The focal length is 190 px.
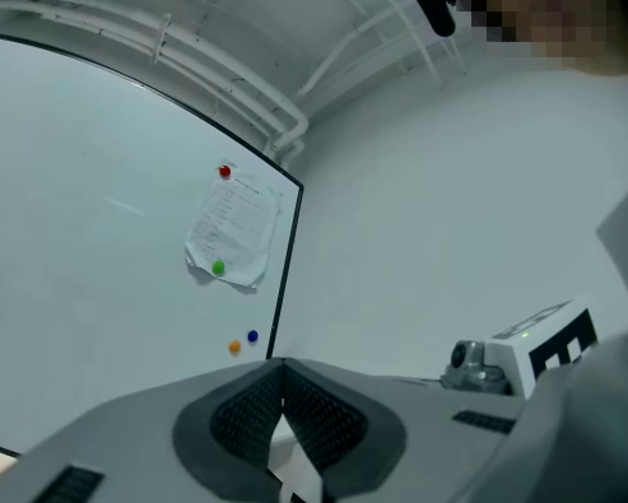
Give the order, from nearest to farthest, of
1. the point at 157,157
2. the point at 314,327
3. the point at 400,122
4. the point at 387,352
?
1. the point at 157,157
2. the point at 387,352
3. the point at 314,327
4. the point at 400,122

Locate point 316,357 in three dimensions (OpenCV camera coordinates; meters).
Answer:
(0.033, 0.670, 1.128)

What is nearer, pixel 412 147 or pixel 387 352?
pixel 387 352

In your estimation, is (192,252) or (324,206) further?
(324,206)

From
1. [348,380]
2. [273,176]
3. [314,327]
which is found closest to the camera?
[348,380]

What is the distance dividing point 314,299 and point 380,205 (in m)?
0.780

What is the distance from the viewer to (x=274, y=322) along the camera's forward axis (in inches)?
19.86

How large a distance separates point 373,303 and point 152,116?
47.55 inches

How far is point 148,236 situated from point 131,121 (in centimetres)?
27.1

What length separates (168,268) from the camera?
0.312 metres

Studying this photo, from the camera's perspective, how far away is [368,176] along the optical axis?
1420 mm

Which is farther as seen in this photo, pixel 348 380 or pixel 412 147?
pixel 412 147

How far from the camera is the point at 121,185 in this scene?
249 mm

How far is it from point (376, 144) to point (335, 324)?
4.628ft

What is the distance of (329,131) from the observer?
6.378 feet

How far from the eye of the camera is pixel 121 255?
243 millimetres

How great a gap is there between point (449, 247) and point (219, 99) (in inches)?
79.03

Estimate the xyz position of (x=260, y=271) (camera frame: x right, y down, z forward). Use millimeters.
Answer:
(-137, 52, 478)

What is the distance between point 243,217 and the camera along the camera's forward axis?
1.533ft

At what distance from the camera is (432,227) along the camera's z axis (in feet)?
3.364

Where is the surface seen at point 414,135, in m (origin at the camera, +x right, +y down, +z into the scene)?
(0.767, -0.854, 1.282)

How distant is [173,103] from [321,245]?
1.234 m

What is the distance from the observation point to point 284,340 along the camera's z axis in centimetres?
131.7
